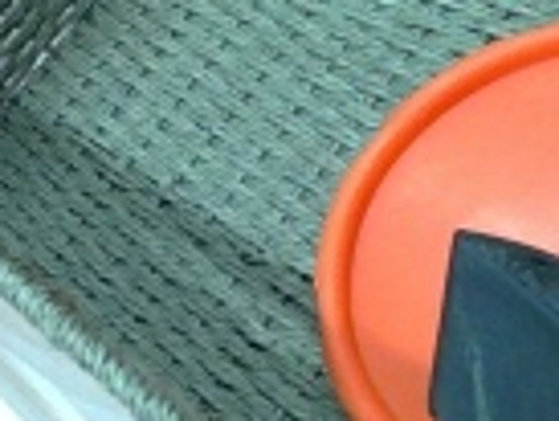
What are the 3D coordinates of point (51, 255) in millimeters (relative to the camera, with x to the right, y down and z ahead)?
(-92, 18, 348)

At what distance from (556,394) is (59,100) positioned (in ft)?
1.109

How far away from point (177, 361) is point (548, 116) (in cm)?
13.7

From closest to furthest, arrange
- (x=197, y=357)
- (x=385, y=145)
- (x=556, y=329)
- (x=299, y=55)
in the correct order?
(x=556, y=329) < (x=385, y=145) < (x=197, y=357) < (x=299, y=55)

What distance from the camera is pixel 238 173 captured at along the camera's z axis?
330mm

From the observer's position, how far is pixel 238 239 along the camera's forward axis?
0.314m

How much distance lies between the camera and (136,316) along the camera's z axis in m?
0.316

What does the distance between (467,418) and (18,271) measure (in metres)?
0.115

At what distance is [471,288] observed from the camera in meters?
0.100

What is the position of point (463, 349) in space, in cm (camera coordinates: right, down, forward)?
(1.9, 1.5, 10.2)

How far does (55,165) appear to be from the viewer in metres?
0.375

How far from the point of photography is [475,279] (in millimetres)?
100

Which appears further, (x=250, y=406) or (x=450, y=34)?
(x=450, y=34)

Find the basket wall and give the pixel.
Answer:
(87, 324)

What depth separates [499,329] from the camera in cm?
9.5

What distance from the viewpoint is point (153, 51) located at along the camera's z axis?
383 mm

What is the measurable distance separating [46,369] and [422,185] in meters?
0.155

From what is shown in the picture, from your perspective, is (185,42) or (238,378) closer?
(238,378)
